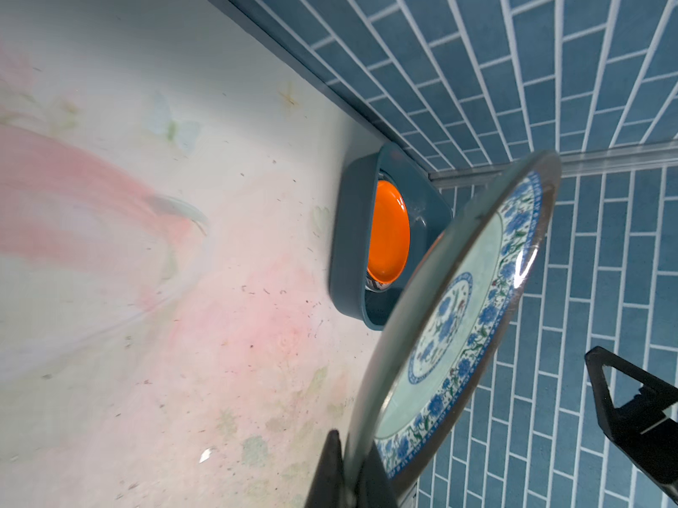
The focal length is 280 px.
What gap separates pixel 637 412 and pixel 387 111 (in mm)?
448

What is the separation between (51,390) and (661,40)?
1.955ft

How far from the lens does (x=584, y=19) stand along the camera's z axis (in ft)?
0.896

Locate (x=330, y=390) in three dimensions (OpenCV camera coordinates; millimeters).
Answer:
(-13, 199, 429)

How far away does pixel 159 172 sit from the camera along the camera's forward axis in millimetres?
245

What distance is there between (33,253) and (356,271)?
11.15 inches

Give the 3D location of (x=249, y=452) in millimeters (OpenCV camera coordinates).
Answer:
(-103, 214, 319)

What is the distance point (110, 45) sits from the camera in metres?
0.221

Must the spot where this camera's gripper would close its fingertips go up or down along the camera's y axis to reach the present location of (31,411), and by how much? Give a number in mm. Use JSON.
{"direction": "down", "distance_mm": 40}

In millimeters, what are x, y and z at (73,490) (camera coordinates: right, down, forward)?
(-193, 160, 203)

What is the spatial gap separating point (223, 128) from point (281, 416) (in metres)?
0.317

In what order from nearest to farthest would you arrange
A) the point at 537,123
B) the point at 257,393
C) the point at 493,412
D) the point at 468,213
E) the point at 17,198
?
1. the point at 468,213
2. the point at 17,198
3. the point at 257,393
4. the point at 537,123
5. the point at 493,412

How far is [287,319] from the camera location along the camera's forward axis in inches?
14.08

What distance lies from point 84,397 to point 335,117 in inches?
15.44

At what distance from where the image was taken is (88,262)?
0.209m

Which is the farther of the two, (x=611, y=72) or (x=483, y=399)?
(x=483, y=399)

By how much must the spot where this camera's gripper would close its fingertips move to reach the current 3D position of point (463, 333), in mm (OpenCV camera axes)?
(72, -11, 74)

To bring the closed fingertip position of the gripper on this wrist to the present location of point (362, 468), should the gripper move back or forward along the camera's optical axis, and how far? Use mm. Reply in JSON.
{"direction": "back", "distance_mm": 21}

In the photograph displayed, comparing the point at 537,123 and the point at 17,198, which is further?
the point at 537,123

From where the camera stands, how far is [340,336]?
446mm

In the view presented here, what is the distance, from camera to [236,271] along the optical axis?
30.0cm

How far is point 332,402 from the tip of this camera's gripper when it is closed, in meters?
0.380

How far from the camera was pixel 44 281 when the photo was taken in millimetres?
192

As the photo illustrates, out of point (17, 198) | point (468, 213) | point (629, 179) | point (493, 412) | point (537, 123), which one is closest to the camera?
point (468, 213)

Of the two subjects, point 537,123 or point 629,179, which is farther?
point 629,179

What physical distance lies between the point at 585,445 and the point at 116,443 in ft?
2.549

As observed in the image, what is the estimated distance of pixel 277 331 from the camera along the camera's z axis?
346 millimetres
